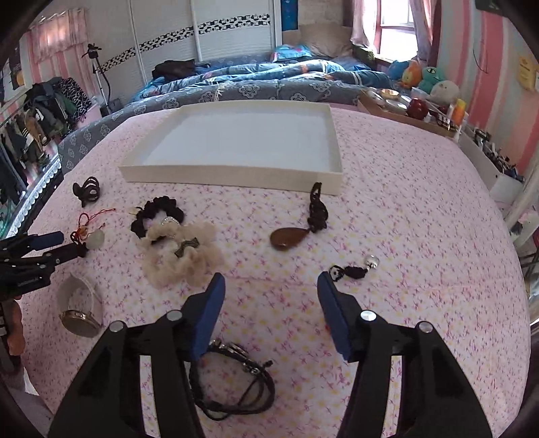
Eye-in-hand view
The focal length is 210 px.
depth check: the pink floral cloth vs the brown pendant, which is farther
The pink floral cloth.

depth check: the cream scrunchie vs the white tray, which is farther
The white tray.

How long would the brown pendant be if I held it up to a ruler?
3.2 cm.

